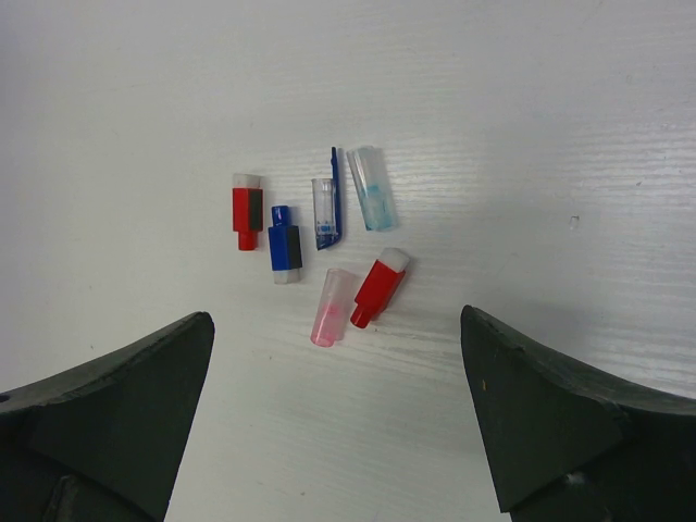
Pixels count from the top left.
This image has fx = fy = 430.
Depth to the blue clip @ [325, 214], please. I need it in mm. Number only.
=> 209
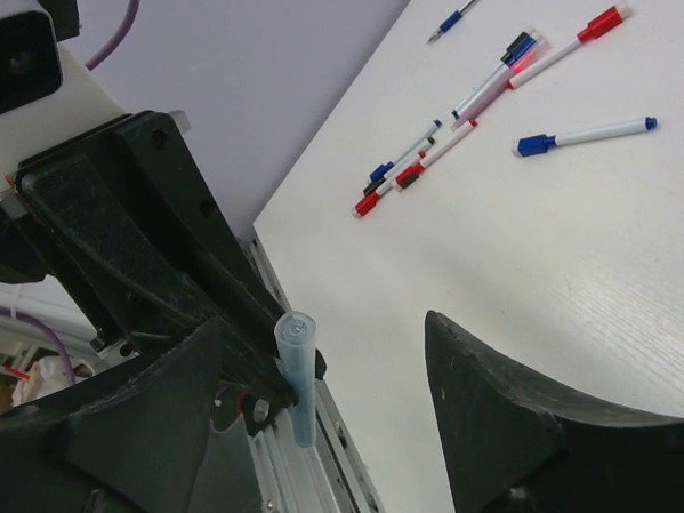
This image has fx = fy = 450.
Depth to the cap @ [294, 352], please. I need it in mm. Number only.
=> 161
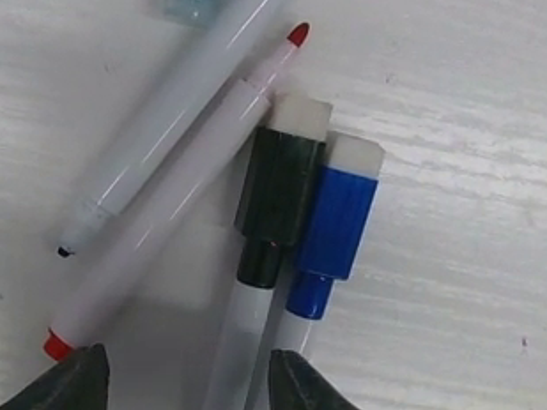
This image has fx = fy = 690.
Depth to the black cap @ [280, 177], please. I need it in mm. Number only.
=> 145
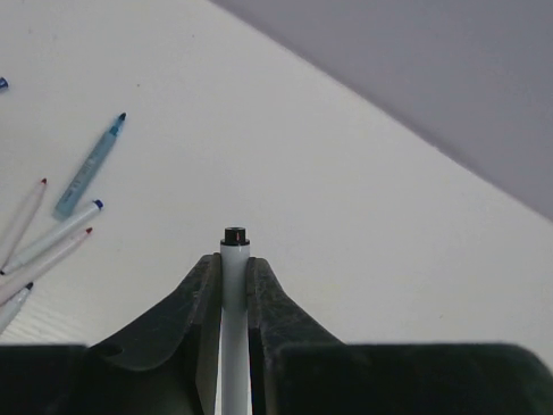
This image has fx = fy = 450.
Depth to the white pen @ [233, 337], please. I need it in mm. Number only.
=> 136
